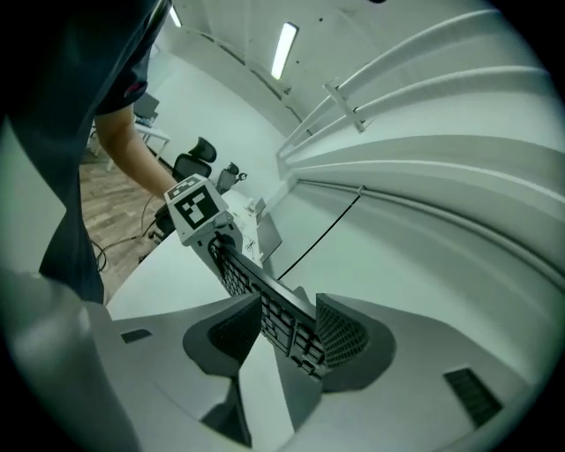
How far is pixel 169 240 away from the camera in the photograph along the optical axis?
500mm

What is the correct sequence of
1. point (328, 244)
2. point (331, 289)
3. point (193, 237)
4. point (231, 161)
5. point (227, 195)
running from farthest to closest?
point (231, 161) > point (227, 195) > point (328, 244) > point (331, 289) > point (193, 237)

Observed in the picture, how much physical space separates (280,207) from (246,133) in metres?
1.74

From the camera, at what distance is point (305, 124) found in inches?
54.70

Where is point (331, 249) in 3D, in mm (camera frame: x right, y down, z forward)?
(369, 166, 965)

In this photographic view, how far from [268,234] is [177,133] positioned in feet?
9.24

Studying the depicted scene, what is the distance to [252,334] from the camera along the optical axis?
0.10m

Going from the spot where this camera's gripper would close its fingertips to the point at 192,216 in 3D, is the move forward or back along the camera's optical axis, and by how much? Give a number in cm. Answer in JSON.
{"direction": "forward", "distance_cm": 6.8}

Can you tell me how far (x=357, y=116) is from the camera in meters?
0.72

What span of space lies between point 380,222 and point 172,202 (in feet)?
3.35

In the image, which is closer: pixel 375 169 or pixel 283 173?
pixel 375 169

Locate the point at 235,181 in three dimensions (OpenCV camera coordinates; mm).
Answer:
(-867, -846, 2307)

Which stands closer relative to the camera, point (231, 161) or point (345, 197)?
point (345, 197)

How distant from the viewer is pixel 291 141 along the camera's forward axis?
2.09 m

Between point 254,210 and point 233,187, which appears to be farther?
point 233,187

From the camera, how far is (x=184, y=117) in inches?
71.69

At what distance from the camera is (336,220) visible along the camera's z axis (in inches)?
44.25

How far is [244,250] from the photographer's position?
40.30 inches

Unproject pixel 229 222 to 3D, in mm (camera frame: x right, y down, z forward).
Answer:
(-98, -10, 240)

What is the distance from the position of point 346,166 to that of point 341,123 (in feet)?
1.36

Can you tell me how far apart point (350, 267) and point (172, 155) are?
131.55 inches

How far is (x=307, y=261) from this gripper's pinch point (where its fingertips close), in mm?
1007

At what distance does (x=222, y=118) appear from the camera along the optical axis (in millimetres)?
2110

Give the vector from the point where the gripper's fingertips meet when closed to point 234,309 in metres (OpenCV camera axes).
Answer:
(-0.024, 0.001, -0.030)

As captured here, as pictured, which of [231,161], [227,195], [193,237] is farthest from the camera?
[231,161]

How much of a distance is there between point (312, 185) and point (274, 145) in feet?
5.07

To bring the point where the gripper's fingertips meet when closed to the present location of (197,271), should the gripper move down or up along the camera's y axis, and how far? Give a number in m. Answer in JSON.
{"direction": "down", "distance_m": 0.140}
